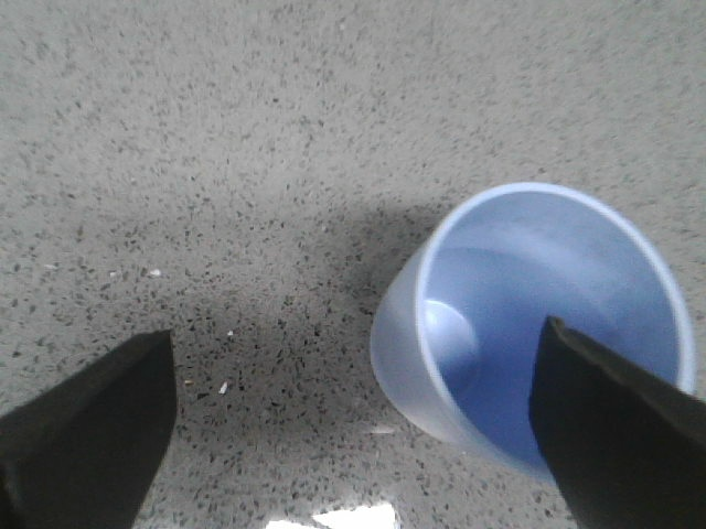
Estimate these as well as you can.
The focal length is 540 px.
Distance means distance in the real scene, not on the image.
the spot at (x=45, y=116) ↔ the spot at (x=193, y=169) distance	6.6 cm
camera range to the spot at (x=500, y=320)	23.1 cm
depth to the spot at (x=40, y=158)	23.2 cm
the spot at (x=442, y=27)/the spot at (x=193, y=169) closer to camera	The spot at (x=193, y=169)
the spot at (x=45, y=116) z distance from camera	23.8 cm
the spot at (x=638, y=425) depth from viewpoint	7.7 cm
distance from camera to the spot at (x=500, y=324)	23.2 cm
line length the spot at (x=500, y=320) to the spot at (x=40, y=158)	20.8 cm
